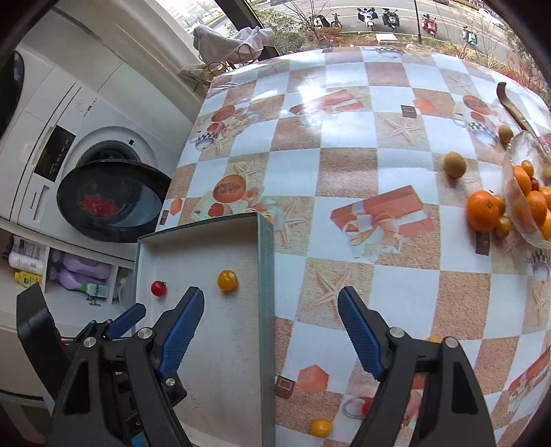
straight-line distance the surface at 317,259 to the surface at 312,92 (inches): 9.8
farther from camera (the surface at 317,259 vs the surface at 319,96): surface at 319,96
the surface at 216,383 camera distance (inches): 7.8
